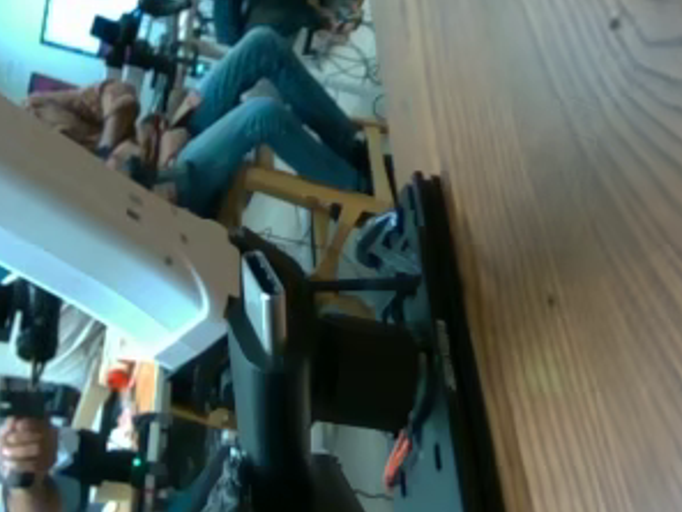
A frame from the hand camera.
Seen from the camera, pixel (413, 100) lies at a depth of twenty-four inches.
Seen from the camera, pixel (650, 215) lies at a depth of thirteen inches.
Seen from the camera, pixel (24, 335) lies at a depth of thirty-nine inches.
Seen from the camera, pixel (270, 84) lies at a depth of eighty-one inches.
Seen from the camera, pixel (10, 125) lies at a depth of twelve inches.
